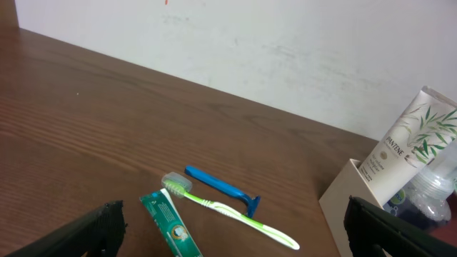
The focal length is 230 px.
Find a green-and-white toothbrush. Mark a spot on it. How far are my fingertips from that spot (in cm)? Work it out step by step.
Where the fingertips would meet: at (227, 211), depth: about 9.5 cm
Green-and-white toothbrush: at (173, 186), depth: about 29.5 cm
Ahead = object depth - fingertip depth = 29.5 - 9.5 = 20.0 cm
Right of the fingertips: about -7.0 cm
Down from the fingertips: about 3.9 cm
Total distance = sqrt(ahead^2 + right^2 + down^2) = sqrt(20.0^2 + (-7.0)^2 + 3.9^2) = 21.5 cm
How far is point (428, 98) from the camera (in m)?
0.257
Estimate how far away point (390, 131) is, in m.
0.285
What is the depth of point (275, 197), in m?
0.350
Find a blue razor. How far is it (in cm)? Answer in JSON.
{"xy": [193, 171], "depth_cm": 32.9}
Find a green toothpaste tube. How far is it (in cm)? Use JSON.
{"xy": [158, 202], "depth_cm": 27.2}
